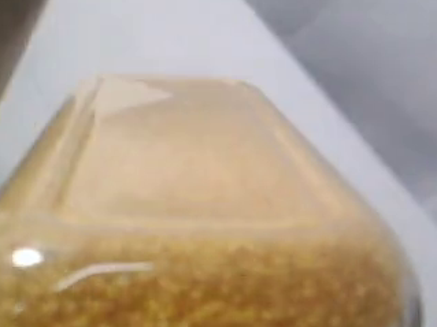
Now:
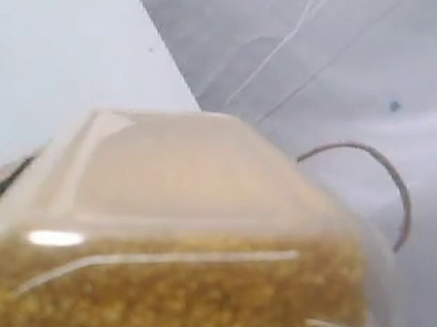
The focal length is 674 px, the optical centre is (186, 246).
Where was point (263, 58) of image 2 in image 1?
out of view
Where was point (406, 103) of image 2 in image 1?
out of view
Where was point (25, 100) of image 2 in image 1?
out of view
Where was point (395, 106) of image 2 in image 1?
out of view
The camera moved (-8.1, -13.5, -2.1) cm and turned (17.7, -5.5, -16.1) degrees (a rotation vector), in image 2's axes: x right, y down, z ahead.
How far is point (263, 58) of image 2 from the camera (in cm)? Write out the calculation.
Match in image 1: out of view, so can't triangulate
Estimated depth ≈ 77.9 cm
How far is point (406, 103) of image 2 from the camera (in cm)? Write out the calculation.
Match in image 1: out of view, so can't triangulate
Estimated depth ≈ 68.9 cm
